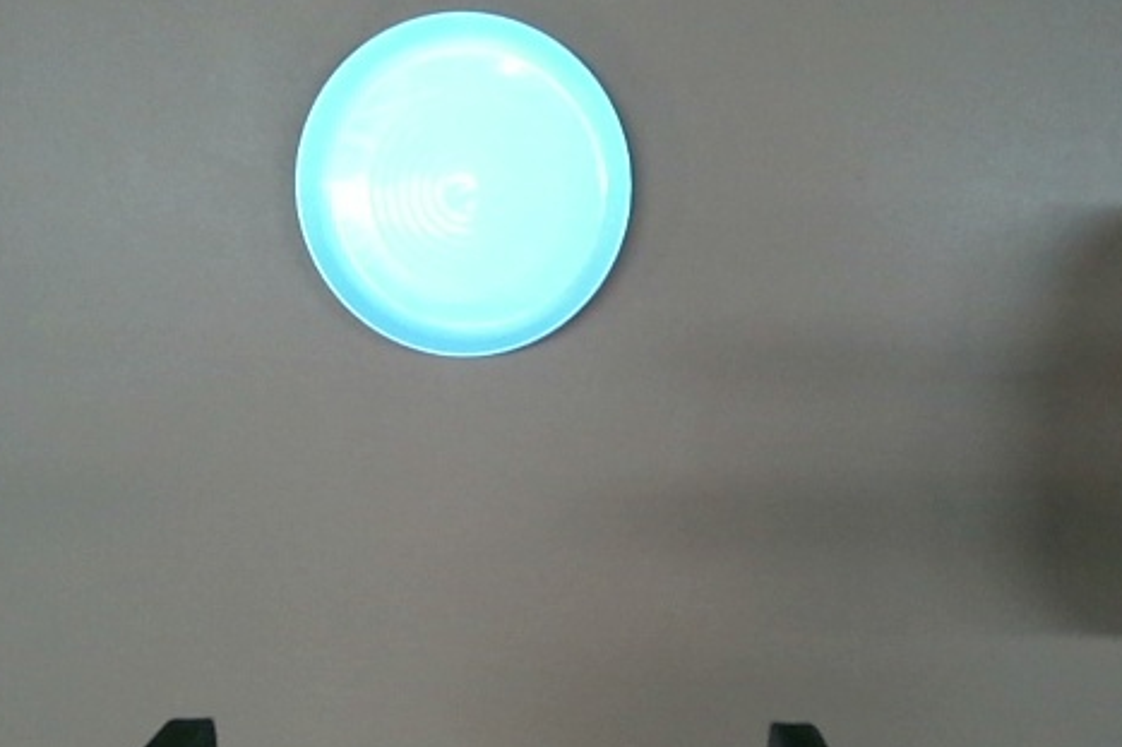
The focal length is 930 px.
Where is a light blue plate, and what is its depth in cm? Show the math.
Location: (467, 181)
Edges: (463, 13), (463, 356)
Size in pixels = 356 - 13 = 343 px
True size ~ 18.5 cm
Depth = focal length * true size / size in pixels = 930 * 18.5 / 343 = 50.2 cm
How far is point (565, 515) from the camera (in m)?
0.558
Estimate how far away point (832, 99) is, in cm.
51.7
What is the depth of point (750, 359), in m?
0.541
